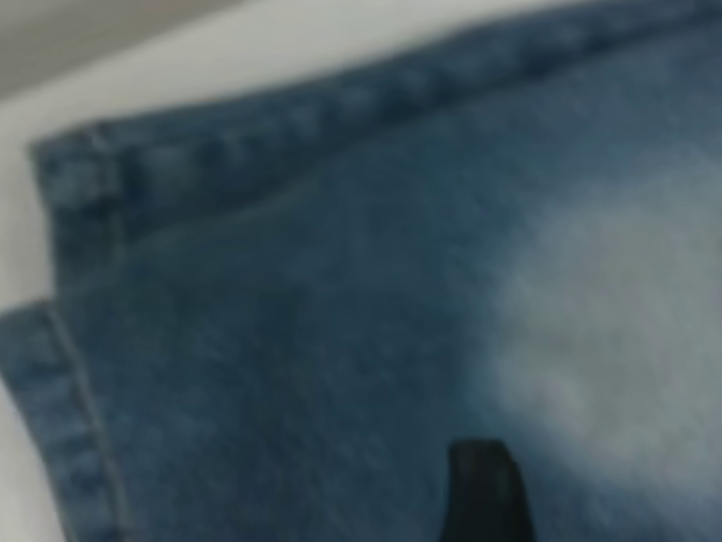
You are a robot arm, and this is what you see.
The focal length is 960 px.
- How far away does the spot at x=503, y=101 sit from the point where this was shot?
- 29.9 cm
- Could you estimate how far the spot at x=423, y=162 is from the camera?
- 29.0 cm
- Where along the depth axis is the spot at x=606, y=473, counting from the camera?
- 27.6 cm
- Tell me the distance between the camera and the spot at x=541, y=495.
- 27.3 cm
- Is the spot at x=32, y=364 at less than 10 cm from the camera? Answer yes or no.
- No
